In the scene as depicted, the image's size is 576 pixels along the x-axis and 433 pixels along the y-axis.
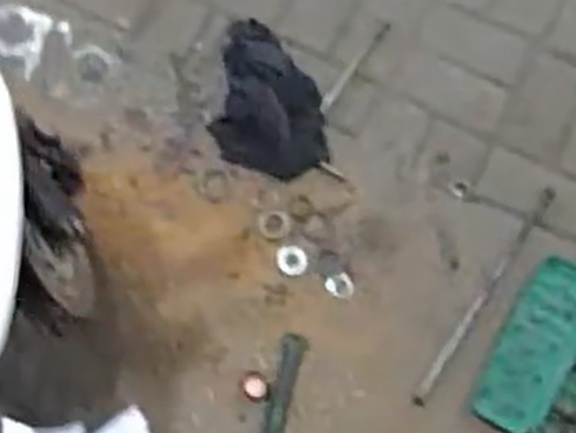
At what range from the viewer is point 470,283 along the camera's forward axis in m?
1.582

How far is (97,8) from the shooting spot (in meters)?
1.682

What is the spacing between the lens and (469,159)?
65.70 inches

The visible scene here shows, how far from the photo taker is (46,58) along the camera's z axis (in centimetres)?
165.7

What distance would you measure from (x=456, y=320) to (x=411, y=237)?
161mm

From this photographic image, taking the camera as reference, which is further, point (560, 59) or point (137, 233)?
point (560, 59)

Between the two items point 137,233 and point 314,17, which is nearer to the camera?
point 137,233

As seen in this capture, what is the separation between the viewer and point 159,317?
1.516 metres

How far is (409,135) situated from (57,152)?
2.140 feet

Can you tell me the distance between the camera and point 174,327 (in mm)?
1515

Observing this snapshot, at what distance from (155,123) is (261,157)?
0.624 ft

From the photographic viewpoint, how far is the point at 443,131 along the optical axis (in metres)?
1.693

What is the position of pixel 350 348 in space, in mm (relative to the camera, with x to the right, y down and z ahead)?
(100, 210, 1545)

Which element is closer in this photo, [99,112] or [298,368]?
[298,368]

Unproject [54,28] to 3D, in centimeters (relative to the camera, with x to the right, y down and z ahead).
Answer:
(-39.7, -32.1, 166.5)

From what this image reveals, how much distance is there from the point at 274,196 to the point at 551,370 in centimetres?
53.6

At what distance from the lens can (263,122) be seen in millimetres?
1691

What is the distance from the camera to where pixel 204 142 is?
5.491 ft

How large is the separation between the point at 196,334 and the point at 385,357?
30.0 cm

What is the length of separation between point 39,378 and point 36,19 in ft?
2.537

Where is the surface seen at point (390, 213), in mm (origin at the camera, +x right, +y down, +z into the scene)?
(175, -6, 1642)
